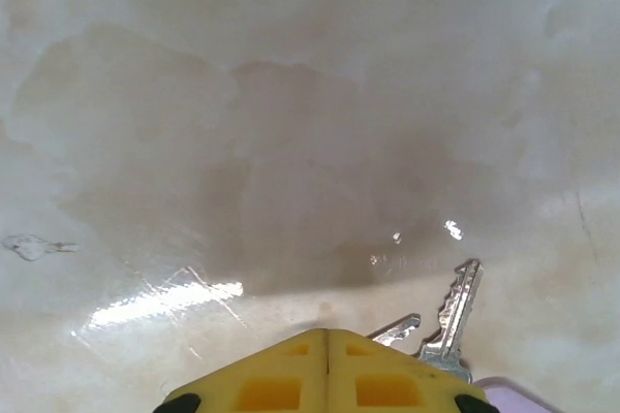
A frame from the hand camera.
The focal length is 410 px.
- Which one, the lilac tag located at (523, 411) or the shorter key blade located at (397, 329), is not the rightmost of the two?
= the shorter key blade
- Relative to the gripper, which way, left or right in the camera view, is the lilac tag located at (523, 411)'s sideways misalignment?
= right
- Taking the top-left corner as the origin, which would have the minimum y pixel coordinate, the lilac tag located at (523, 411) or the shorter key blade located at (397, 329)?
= the shorter key blade
